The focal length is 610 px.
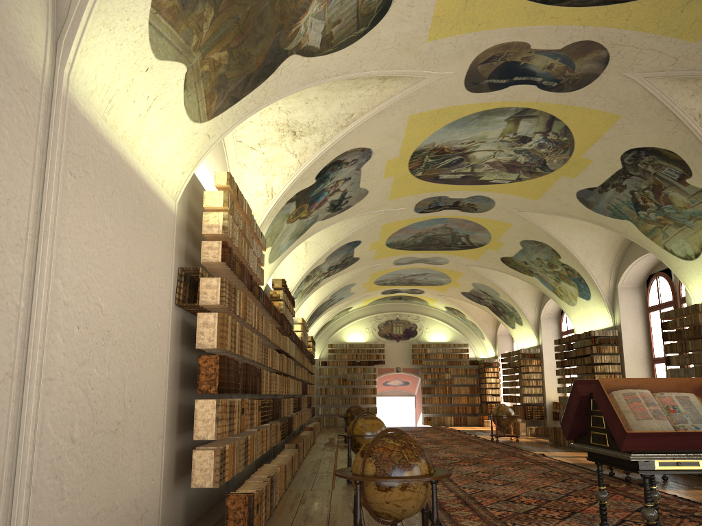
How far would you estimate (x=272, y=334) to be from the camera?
43.9 ft

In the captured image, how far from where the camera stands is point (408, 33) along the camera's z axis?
356 inches

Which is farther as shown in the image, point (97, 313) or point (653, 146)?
point (653, 146)

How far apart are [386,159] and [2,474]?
11.2 metres

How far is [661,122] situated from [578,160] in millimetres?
2604

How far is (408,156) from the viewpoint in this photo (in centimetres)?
1415

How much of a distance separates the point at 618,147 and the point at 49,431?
12518 millimetres

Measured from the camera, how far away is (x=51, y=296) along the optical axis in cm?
431

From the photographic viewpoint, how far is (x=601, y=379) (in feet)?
22.0

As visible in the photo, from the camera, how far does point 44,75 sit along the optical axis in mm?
4401

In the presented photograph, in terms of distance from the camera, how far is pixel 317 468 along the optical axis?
15.2 metres

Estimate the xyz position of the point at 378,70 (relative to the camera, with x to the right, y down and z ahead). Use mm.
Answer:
(447, -3292, 9787)

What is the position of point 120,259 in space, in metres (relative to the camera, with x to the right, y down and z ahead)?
(-2.16, -0.14, 5.71)

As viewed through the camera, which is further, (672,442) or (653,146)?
(653,146)

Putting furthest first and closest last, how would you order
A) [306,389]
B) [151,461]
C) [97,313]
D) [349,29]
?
[306,389] > [349,29] > [151,461] > [97,313]

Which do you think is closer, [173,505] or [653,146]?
[173,505]

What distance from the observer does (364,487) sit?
20.8 feet

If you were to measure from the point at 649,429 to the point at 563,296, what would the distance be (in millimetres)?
17486

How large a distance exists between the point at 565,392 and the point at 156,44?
65.6ft

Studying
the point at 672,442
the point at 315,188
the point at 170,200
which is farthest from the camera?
the point at 315,188

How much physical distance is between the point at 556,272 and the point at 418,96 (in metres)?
12.6

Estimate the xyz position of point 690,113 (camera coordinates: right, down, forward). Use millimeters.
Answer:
(6290, -3005, 11278)

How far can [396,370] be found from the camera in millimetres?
37009
